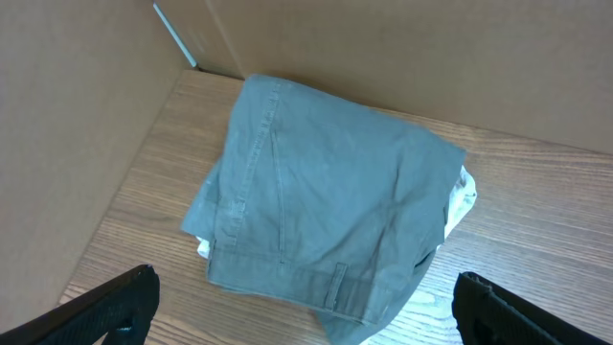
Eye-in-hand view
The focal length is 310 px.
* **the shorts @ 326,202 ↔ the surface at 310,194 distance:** 0.8 in
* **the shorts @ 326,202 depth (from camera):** 13.6 in
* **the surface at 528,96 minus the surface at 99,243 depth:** -2.8 in
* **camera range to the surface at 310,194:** 13.8 in
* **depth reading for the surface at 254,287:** 13.6 in
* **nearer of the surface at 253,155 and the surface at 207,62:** the surface at 253,155
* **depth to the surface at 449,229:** 15.7 in
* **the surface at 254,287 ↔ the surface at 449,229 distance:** 10.0 in
